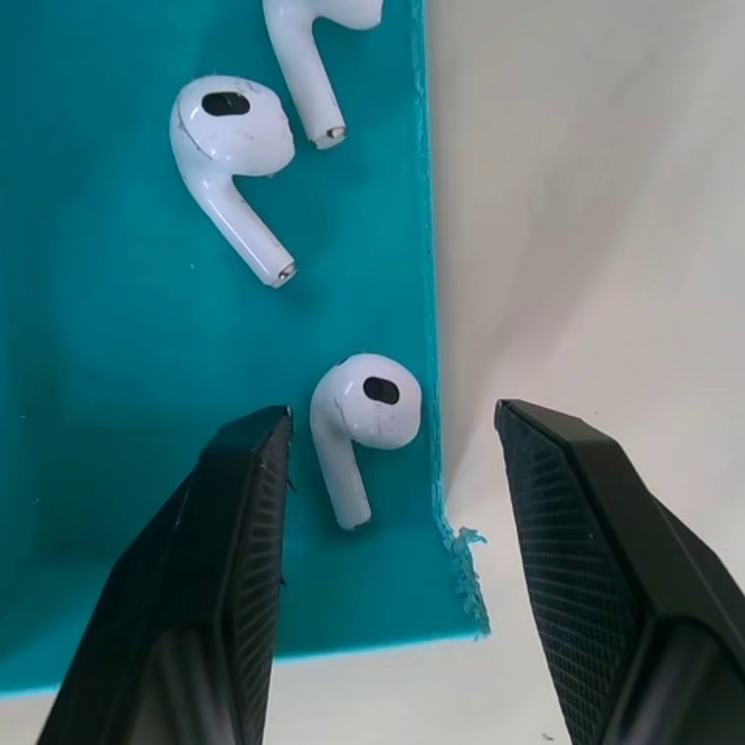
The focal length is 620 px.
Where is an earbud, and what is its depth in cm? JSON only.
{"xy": [368, 399], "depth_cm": 11.1}
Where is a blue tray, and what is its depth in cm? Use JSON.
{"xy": [75, 329], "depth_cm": 11.0}
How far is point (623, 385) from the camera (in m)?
0.125
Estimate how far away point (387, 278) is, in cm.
11.7
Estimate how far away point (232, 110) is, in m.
0.096
